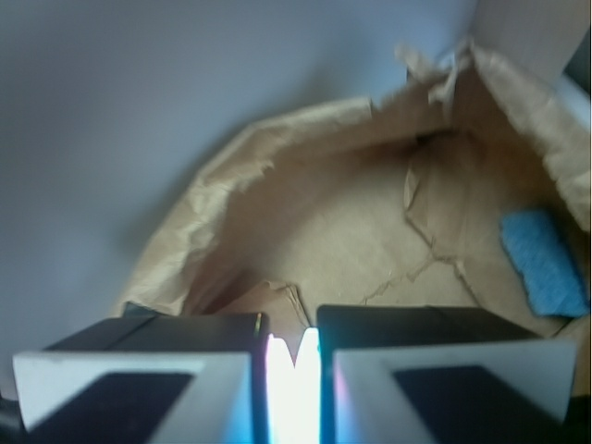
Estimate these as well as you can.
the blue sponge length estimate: 3 inches
